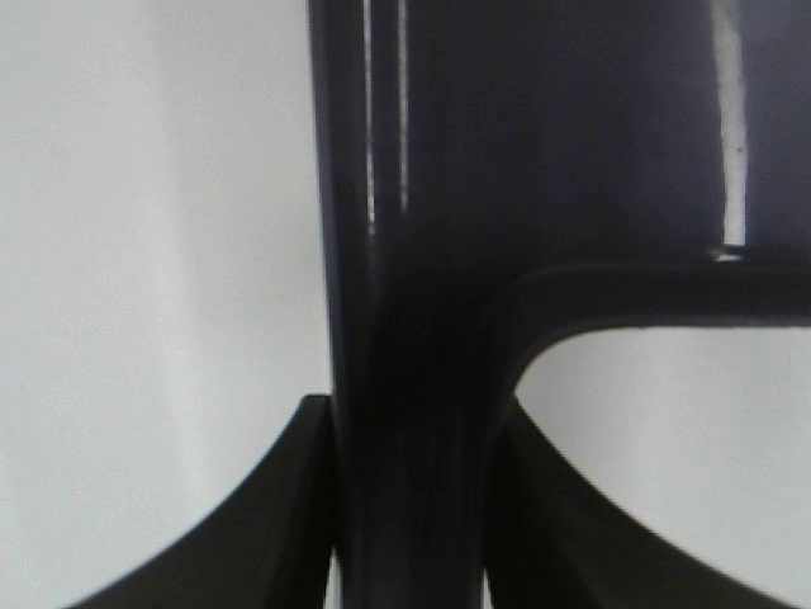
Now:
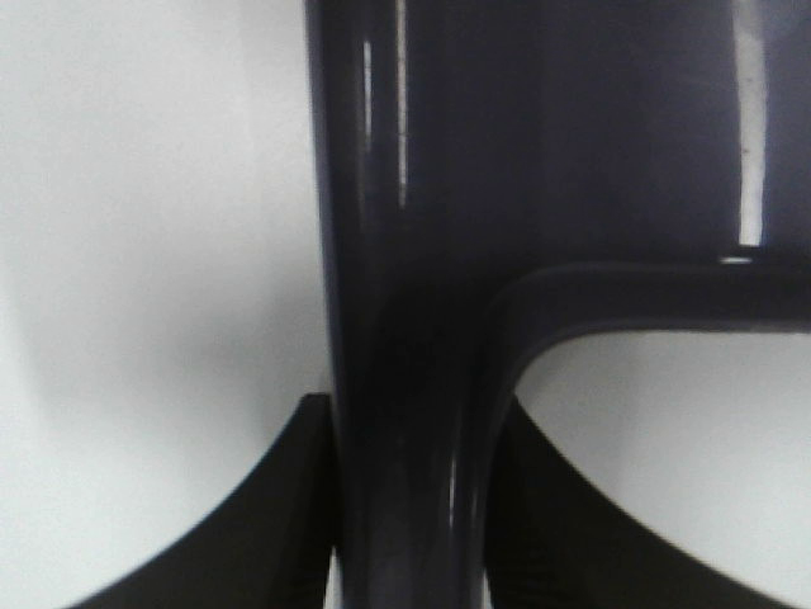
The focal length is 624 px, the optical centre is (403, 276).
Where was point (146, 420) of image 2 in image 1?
[248, 307]
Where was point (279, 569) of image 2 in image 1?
on the gripper
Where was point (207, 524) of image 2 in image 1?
on the gripper
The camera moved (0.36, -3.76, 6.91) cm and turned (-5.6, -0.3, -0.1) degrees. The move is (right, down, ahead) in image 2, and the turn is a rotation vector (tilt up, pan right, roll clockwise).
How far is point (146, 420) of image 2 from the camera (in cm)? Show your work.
In image 1: (248, 307)
Lens distortion: small
Corrected for the turn = (248, 307) rotated by (5.6, 0.3, 0.1) degrees = (251, 246)
Shift in y = 246 - 420 = -174 px
Pixels from centre = 246 - 276 = -30 px
Depth = (focal length · move down - pixels from centre · move ahead) / shift = (624 · (-3.76) - (-30) · 6.91) / (-174) = (-2346.24 - (-207.3)) / (-174) = -2138.94 / (-174) = 12.3 cm
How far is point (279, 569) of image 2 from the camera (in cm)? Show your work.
In image 1: it moves with the camera, so can't triangulate
Depth by eye ≈ 6.7 cm
